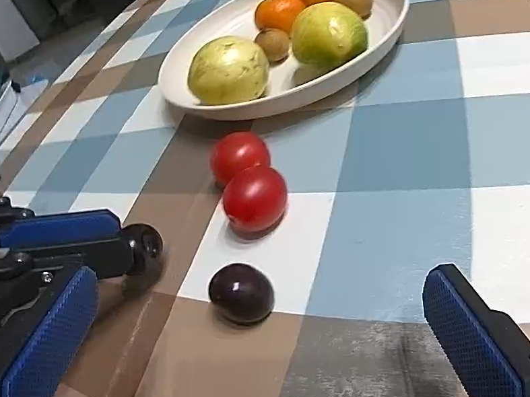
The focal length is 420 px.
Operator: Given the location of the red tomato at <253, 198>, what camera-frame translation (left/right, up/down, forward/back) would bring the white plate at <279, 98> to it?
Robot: 1.4 cm left, 5.1 cm down and 4.3 cm back.
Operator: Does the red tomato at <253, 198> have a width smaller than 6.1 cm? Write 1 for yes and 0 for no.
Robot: 1
